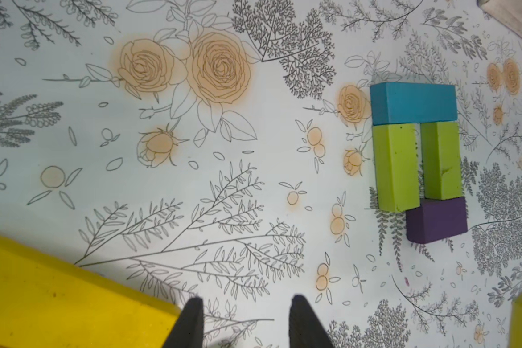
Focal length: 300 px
From the wrist camera, does the light blue block @ [402, 102] show up left or right of the gripper? Answer: Right.
Is my end effector aligned on the long yellow block @ [27, 302] inside 40 mm? Yes or no? Answer: No.
How far are the pincers' tips from the purple block @ [438, 219]? Measure in millimeters. Answer: 211 mm.
how about the light blue block @ [402, 102], up or down from the tool axis in the gripper cam? Answer: Up.
Approach-axis distance from fingertips to the light blue block @ [402, 102], please. Measure in millimeters. Answer: 151 mm.
What's the depth of the long yellow block @ [27, 302] in this frame? Measure in millimeters. Answer: 116 mm.
